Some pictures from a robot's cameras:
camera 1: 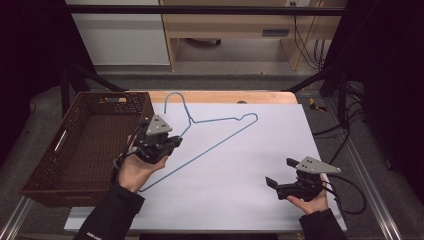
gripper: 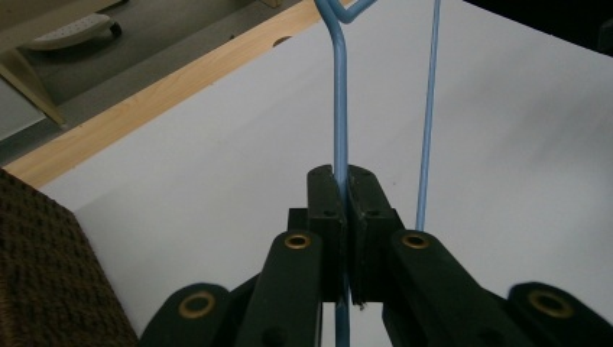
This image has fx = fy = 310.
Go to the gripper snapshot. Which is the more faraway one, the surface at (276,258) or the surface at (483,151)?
surface at (483,151)
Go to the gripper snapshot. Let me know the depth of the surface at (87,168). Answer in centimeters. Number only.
37.4
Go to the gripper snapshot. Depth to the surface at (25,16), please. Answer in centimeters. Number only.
103.3
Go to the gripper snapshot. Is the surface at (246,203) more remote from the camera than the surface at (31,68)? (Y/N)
N
